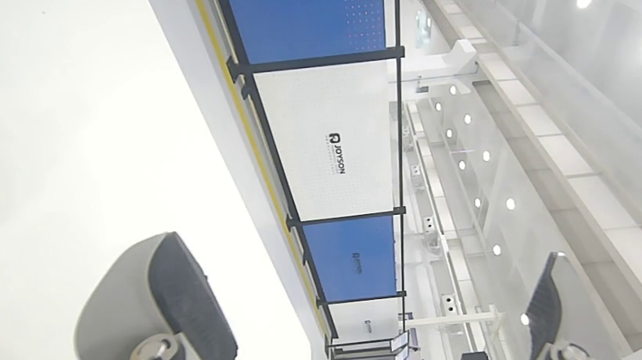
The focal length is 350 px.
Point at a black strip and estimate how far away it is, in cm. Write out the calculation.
Location: (387, 53)
Endpoints: (238, 70), (404, 51)
Span in pixels = √((404 - 238)² + (70 - 51)²) = 167 px
True span ≈ 81.4 cm
Distance = focal length · true span / span in pixels = 350 · 81.4 / 167 = 170.6 cm
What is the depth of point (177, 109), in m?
0.340
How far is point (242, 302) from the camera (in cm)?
49.6
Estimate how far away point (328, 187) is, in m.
2.188
